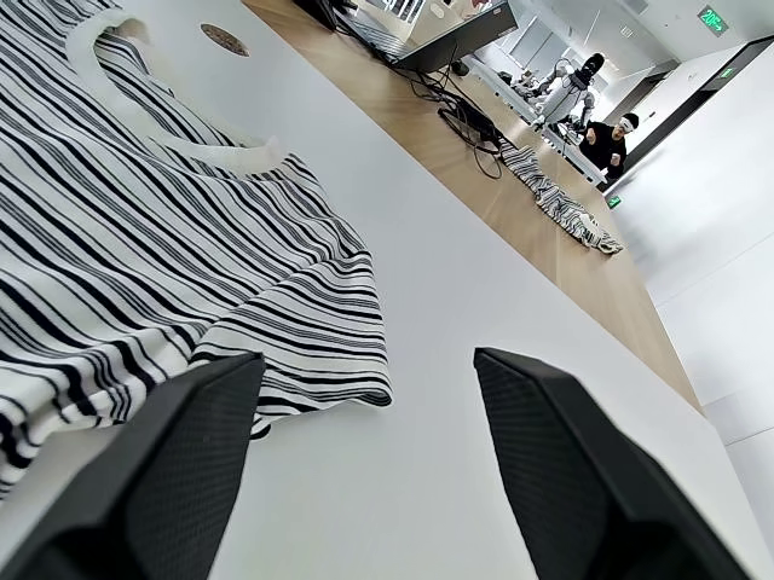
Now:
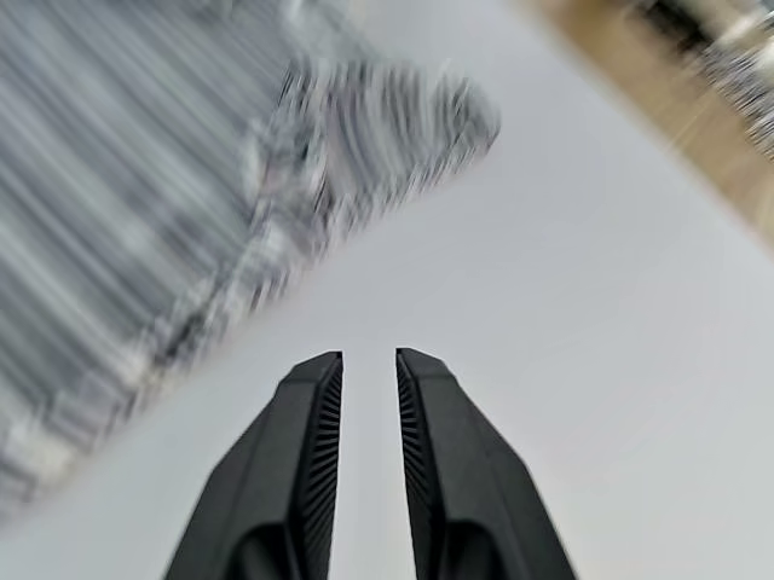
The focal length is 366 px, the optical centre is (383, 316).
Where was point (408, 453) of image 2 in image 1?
on the gripper
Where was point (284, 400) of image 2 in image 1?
on the gripper
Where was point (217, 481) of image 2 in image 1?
on the gripper
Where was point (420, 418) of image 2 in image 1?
on the gripper
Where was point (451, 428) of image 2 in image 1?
on the gripper
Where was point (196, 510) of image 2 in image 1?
on the gripper
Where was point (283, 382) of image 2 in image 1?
on the gripper
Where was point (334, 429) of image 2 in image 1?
on the gripper
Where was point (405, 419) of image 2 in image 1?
on the gripper
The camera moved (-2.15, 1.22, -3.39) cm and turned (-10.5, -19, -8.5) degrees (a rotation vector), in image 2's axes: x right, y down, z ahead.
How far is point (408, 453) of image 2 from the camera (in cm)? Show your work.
Match in image 1: it moves with the camera, so can't triangulate
Depth ≈ 7.5 cm
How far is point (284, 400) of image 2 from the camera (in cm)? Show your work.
Match in image 1: it moves with the camera, so can't triangulate
Depth ≈ 7.5 cm
